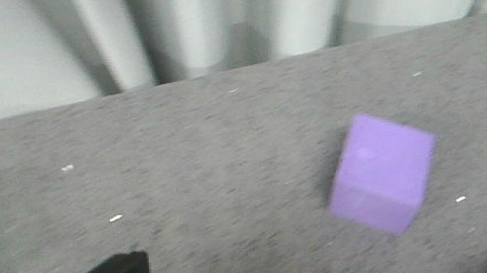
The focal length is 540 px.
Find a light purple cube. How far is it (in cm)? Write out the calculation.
Pixel: (383, 172)
Edge pixels: (368, 225), (397, 124)
Span in the image = sqrt((397 - 368)**2 + (225 - 124)**2) = 105 px
Physical span ~ 7.8 cm
Depth = focal length * physical span / span in the image = 540 * 7.8 / 105 = 40.1 cm
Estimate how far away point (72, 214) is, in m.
0.402
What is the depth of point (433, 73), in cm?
49.6
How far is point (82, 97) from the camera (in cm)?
44.7
